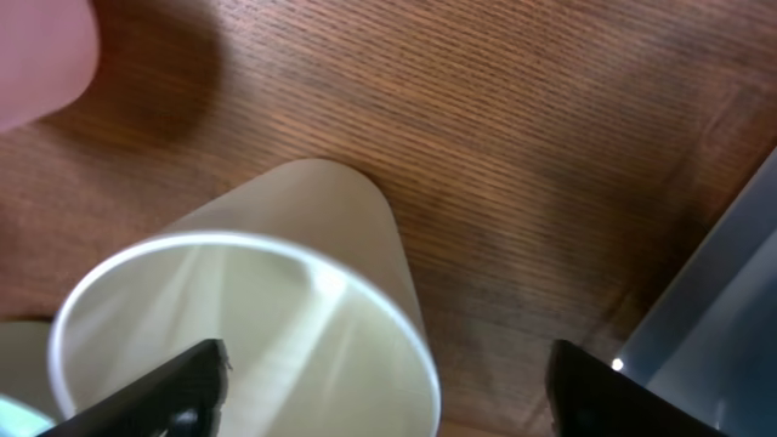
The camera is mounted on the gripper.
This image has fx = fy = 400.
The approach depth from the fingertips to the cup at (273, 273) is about 57 mm.
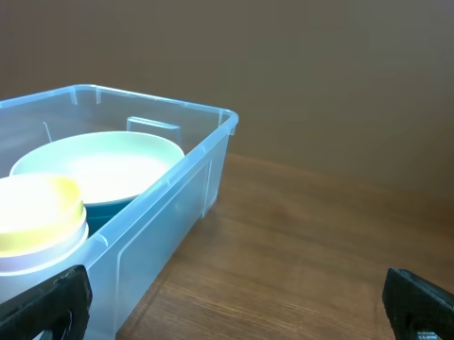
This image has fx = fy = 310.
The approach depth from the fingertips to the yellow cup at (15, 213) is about 99 mm.
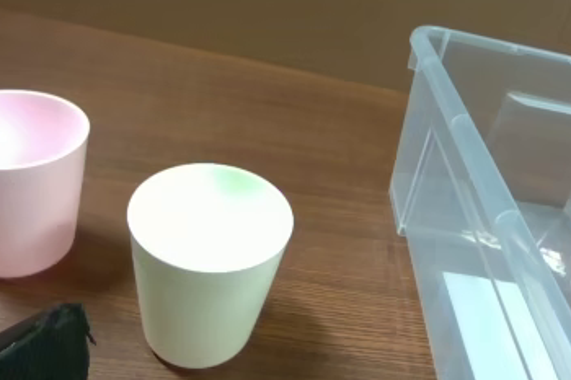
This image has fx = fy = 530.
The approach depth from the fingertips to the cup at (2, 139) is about 200 mm.
